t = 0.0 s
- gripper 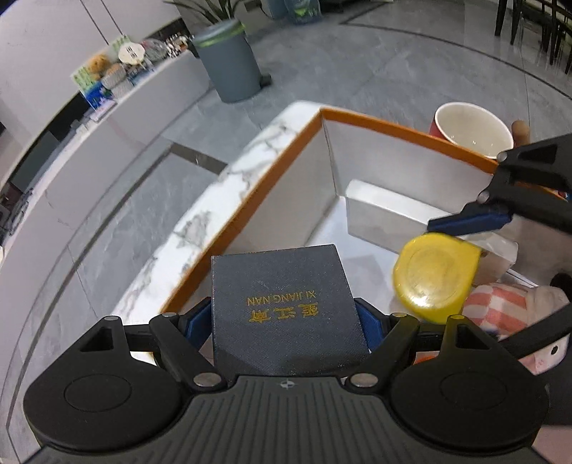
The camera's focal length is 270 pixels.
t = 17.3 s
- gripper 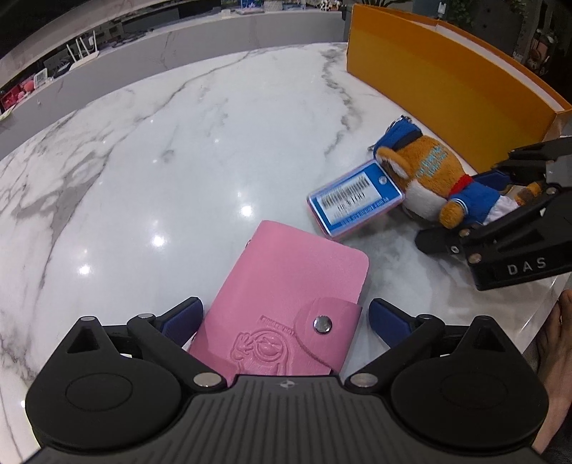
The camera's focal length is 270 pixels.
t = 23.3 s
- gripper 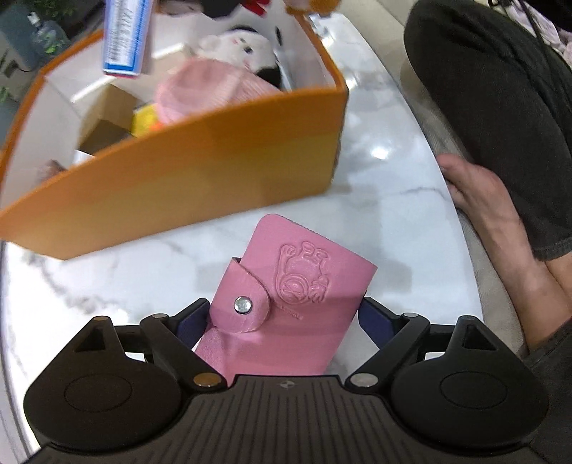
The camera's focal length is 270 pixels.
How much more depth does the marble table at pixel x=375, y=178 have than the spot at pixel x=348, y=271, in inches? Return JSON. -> {"value_in": 2.8}
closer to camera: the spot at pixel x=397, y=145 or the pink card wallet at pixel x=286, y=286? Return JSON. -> {"value": "pink card wallet at pixel x=286, y=286"}
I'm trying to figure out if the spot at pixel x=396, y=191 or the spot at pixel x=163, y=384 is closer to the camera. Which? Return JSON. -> {"value": "spot at pixel x=163, y=384"}
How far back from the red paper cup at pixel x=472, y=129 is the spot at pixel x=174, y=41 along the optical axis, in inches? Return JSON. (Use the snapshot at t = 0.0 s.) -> {"value_in": 35.9}
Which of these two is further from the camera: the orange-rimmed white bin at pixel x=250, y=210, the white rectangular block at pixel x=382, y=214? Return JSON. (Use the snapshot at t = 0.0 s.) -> {"value": "white rectangular block"}
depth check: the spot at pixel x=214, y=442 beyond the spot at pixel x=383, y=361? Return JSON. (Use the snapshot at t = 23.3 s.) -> {"value": false}
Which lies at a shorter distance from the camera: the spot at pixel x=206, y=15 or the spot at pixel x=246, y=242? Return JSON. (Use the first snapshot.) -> {"value": "spot at pixel x=246, y=242"}
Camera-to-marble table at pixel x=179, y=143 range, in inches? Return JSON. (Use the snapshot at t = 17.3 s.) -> {"value_in": 10.7}
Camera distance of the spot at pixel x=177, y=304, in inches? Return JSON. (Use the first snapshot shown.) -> {"value_in": 5.8}
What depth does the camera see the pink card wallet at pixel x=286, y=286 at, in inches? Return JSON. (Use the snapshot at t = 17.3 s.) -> {"value_in": 5.2}
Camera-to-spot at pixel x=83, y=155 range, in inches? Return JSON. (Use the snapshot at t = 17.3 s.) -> {"value_in": 10.9}
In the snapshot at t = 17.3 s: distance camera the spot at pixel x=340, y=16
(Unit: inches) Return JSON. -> {"value_in": 42.6}
